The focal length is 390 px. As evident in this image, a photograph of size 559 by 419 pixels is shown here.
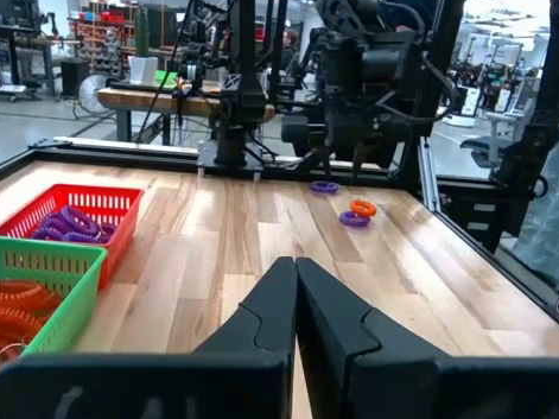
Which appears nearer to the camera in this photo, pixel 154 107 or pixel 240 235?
pixel 240 235

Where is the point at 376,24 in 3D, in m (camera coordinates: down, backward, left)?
(-0.249, -0.521, -0.131)

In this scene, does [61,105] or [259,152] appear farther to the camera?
[61,105]

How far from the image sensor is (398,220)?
64.5 centimetres

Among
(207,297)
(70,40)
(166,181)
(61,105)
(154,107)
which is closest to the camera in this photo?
(207,297)

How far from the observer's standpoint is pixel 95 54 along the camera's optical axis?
342.6 centimetres

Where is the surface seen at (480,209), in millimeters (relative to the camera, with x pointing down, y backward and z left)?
(0, -837, -430)

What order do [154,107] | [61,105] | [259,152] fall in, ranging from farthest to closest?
[61,105], [154,107], [259,152]

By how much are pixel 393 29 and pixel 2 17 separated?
4.47m

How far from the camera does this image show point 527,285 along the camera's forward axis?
47.6 cm

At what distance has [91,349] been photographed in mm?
301

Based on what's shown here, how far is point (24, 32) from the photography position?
3.60 meters

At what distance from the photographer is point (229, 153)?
739 millimetres

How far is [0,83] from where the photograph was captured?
154.09 inches

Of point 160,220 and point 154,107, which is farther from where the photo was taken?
point 154,107

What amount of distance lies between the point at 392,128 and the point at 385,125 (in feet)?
0.09

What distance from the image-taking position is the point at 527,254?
271.8cm

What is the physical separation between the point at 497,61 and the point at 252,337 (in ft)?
14.62

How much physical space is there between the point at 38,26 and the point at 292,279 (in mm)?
4670

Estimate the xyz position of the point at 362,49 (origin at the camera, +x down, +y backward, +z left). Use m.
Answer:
(-0.215, -0.520, -0.111)

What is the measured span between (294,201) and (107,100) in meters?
1.41

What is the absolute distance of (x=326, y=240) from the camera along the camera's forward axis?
1.787 feet

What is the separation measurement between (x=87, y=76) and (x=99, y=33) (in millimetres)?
461
